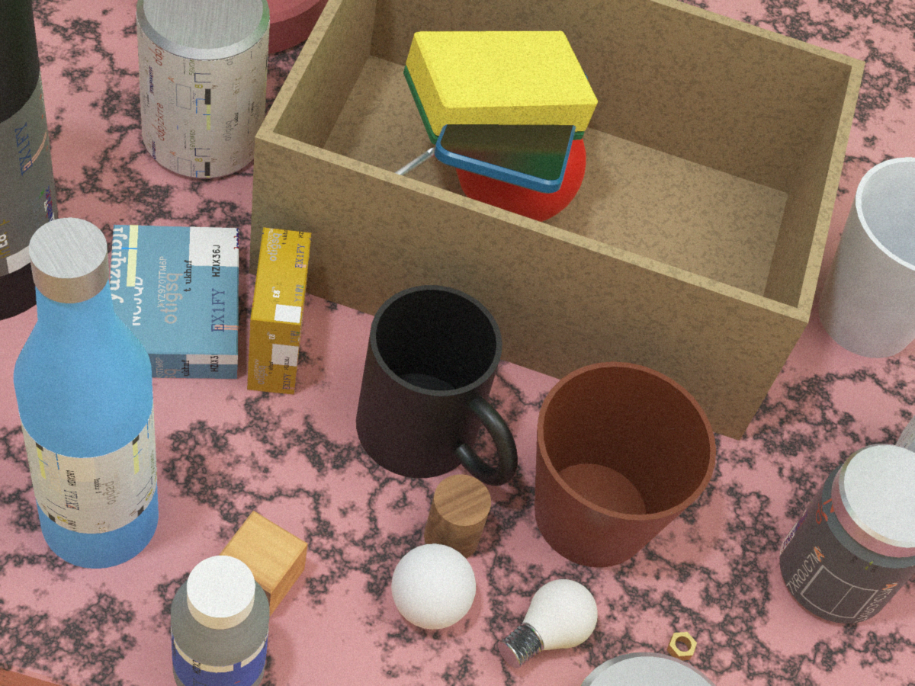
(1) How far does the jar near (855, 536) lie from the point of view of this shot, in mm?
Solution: 750
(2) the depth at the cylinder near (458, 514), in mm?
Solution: 774
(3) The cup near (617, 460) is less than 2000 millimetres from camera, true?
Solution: Yep.
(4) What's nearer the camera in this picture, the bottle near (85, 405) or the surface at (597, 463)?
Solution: bottle near (85, 405)
